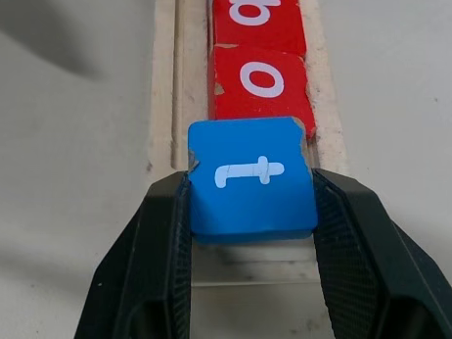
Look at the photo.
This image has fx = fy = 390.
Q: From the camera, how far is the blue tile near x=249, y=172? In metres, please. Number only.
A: 0.092
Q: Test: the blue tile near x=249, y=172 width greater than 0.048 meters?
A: No
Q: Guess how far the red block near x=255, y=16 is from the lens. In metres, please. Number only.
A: 0.125
